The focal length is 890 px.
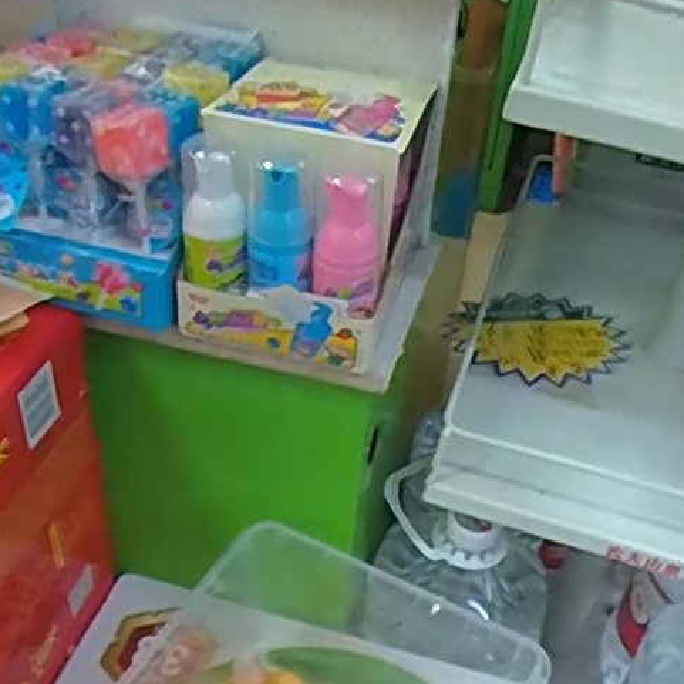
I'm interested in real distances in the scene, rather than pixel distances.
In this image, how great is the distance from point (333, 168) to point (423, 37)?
0.446ft

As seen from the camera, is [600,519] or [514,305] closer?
[600,519]

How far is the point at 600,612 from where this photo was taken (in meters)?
0.92

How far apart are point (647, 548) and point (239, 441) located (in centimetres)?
27.3

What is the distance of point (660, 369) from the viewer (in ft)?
2.31

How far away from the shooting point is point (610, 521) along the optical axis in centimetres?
57.2

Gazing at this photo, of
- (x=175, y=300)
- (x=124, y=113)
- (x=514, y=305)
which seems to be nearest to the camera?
(x=124, y=113)

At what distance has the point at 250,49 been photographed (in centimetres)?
53.9

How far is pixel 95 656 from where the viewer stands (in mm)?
609

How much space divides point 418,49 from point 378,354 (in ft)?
0.61

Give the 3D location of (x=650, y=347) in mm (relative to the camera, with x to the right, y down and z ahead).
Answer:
(246, 5, 708)

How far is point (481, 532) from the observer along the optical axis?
0.64 meters

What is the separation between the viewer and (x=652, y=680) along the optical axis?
678mm

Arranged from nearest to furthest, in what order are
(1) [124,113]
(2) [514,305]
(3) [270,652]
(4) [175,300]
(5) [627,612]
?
(1) [124,113] → (4) [175,300] → (3) [270,652] → (2) [514,305] → (5) [627,612]

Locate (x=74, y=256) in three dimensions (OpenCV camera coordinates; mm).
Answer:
(-146, -47, 489)

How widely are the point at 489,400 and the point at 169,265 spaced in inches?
11.33

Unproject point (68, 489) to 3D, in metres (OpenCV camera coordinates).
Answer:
(-0.166, 0.090, 0.546)

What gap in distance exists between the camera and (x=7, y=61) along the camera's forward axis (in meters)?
0.49

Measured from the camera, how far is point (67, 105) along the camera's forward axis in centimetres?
44.0

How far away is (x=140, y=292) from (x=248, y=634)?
0.27 metres

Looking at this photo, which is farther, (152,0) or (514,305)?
(514,305)

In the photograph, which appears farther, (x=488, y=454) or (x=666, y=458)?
(x=666, y=458)

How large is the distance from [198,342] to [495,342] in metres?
0.28
